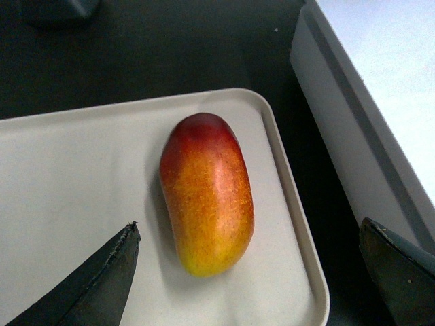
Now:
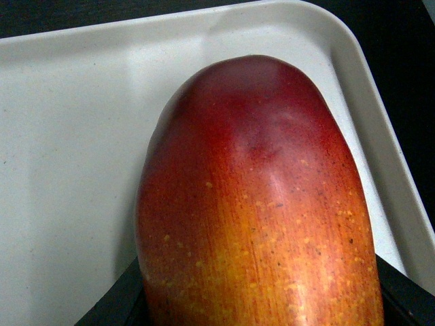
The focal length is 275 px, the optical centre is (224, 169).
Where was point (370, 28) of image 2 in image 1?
[284, 101]
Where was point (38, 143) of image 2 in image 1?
[115, 151]
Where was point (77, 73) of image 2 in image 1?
[136, 120]
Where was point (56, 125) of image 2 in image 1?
[124, 143]
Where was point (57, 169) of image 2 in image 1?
[123, 162]
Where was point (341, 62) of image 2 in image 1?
[265, 116]
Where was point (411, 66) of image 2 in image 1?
[305, 119]
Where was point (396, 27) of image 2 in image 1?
[298, 101]
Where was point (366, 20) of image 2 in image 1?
[282, 97]
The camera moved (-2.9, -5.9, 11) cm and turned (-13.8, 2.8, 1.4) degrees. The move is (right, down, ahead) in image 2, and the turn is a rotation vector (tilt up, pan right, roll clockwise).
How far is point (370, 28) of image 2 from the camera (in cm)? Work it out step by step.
Match in image 1: (284, 101)
Lens distortion: small
Corrected for the turn = (284, 101) rotated by (13.8, -2.8, -1.4) degrees = (272, 24)
Shift in x = 272 - 370 = -98 px
Pixels from centre = 272 - 224 = 48 px
Depth = (focal length · move right - pixels from centre · move ahead) / shift = (275 · (-2.9) - 48 · 11) / (-98) = (-797.5 - 528) / (-98) = -1325.5 / (-98) = 13.5 cm
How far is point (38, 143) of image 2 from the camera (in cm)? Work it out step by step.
Match in image 1: (115, 151)
Lens distortion: small
Corrected for the turn = (115, 151) rotated by (13.8, -2.8, -1.4) degrees = (92, 84)
Shift in y = 84 - 143 = -59 px
Pixels from centre = 84 - 169 = -85 px
Depth = (focal length · move down - pixels from centre · move ahead) / shift = (275 · (-5.9) - (-85) · 11) / (-59) = (-1622.5 - (-935)) / (-59) = -687.5 / (-59) = 11.7 cm
